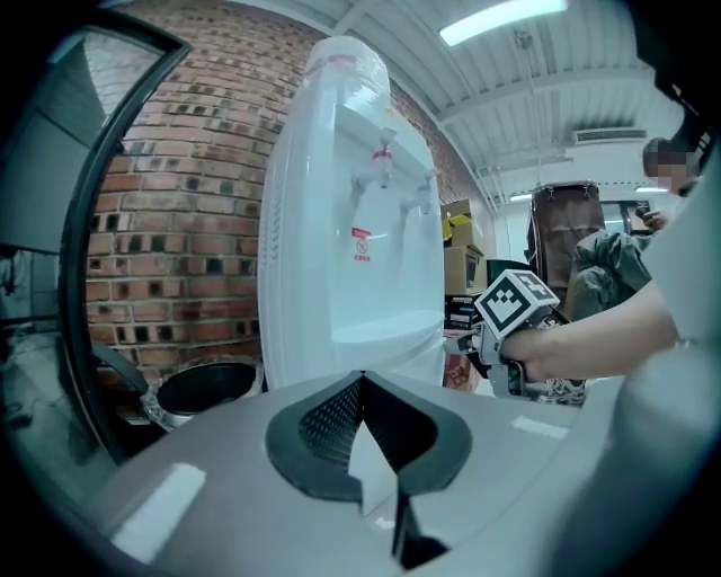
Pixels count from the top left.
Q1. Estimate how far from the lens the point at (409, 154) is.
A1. 24.9cm

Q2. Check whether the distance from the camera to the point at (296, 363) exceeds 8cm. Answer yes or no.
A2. yes

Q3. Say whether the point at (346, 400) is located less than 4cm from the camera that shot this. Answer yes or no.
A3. no

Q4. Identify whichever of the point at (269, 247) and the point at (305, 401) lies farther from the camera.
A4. the point at (269, 247)

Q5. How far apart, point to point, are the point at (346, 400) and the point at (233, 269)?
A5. 50.0cm

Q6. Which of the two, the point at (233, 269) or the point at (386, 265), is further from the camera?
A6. the point at (233, 269)

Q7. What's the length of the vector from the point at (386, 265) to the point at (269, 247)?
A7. 18.8cm

